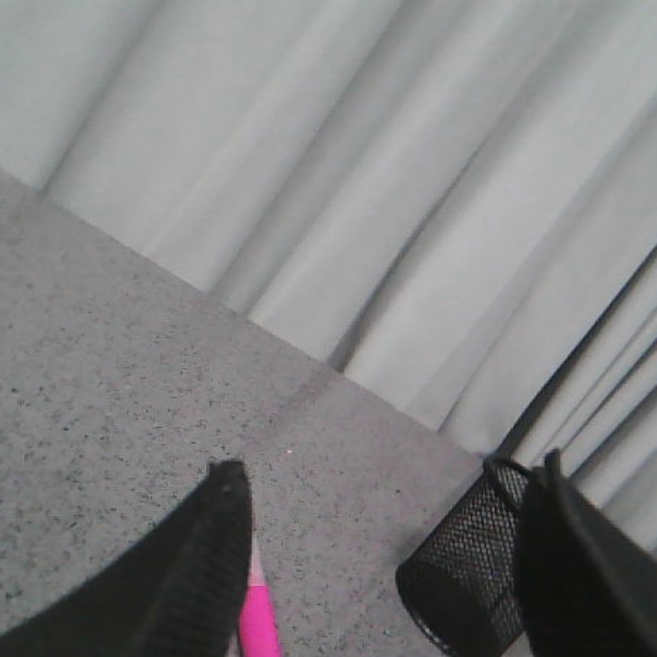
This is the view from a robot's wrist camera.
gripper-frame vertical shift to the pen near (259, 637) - Down: 17.1 centimetres
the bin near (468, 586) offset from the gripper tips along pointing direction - 23.9 centimetres
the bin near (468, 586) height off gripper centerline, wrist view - Down: 22.8 centimetres
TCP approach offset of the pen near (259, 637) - 14.4 centimetres
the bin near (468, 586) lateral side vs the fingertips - Right
